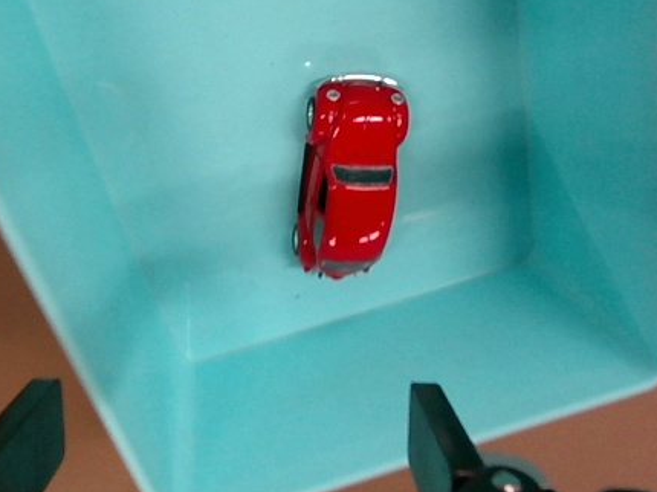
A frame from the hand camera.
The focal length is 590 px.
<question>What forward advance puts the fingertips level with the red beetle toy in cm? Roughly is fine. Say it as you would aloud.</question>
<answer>twelve centimetres</answer>
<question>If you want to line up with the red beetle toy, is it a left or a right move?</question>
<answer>right</answer>
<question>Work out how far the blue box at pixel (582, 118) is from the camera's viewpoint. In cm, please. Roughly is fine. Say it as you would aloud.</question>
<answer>twenty-seven centimetres</answer>
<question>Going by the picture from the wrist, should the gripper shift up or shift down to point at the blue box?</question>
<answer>up</answer>
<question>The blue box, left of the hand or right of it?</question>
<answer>right</answer>
